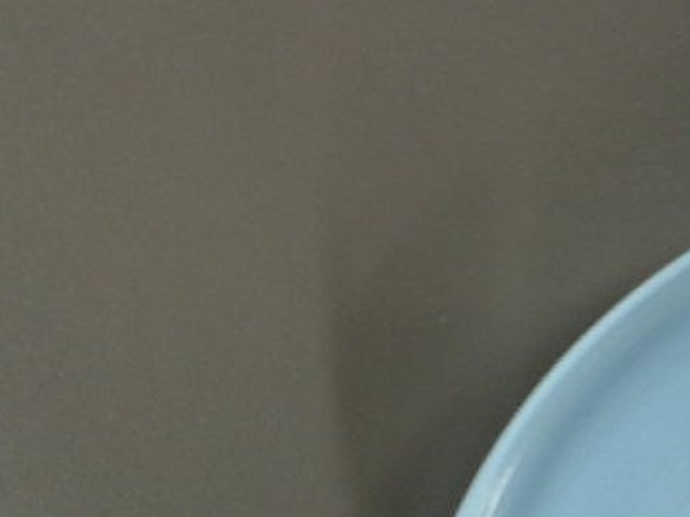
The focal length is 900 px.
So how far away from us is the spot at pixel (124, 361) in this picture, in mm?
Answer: Approximately 168 mm.
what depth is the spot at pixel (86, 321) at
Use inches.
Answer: Maybe 6.6 in.
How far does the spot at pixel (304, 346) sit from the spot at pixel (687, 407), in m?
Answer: Looks like 0.074 m.
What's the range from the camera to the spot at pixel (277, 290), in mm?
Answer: Close to 169 mm.
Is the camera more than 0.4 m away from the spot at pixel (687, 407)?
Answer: No.
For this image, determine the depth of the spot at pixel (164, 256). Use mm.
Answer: I'd say 166 mm.
